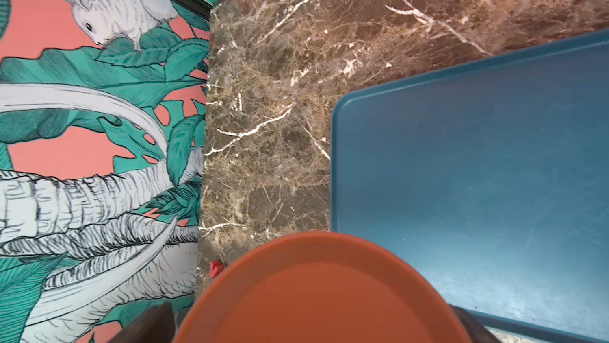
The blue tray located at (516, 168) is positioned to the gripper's right.
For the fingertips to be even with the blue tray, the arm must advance nineteen centimetres.
